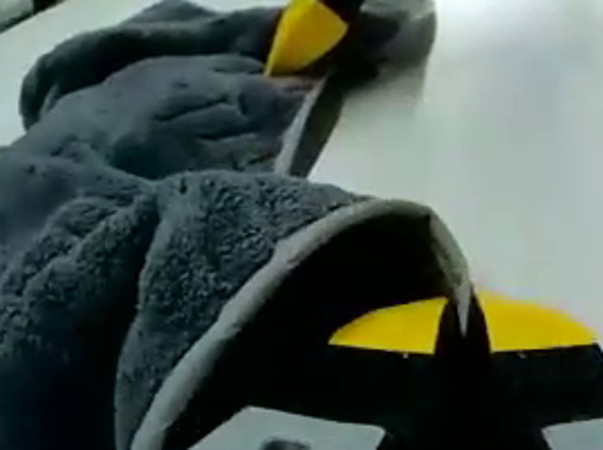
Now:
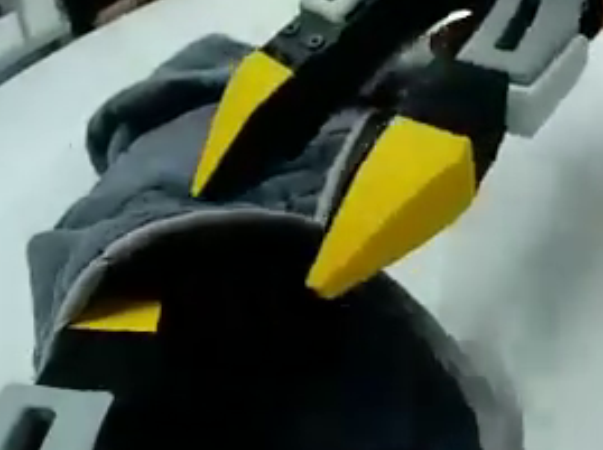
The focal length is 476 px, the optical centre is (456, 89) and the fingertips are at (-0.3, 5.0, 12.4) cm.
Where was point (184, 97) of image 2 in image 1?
[123, 50]
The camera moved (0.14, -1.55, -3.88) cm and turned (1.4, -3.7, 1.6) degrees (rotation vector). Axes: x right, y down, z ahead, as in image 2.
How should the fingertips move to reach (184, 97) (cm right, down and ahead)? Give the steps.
Same point in image 1: (123, 50)
Lens distortion: too large to triangulate
Estimated depth ≈ 25.9 cm
Right of the camera ≈ -16.7 cm
Down from the camera ≈ 0.5 cm
From the fingertips = (right, down, depth) − fingertips = (-16.7, 0.5, 25.9) − (-0.3, 5.0, 12.4) = (-16.4, -4.5, 13.5) cm
Between the fingers? no
